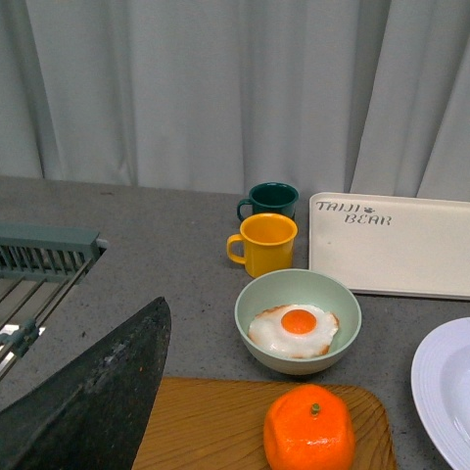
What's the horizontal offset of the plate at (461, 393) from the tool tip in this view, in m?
right by 0.161

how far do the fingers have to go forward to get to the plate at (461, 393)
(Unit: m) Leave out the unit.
0.186

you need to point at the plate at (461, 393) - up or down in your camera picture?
down

